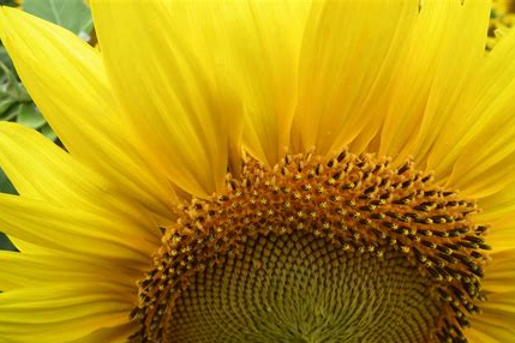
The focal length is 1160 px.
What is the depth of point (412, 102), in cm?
38.2
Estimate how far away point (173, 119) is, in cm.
37.0
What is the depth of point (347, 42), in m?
0.37
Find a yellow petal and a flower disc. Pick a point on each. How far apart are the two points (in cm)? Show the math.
Yellow petal: pixel (81, 104), depth ≈ 36.6 cm
Flower disc: pixel (313, 287), depth ≈ 39.8 cm
Difference across the image ≈ 9.6 cm
Depth difference = 39.8 - 36.6 = 3.2 cm
Total distance = sqrt(difference across the image^2 + depth difference^2) = sqrt(9.6^2 + 3.2^2) = 10.1 cm
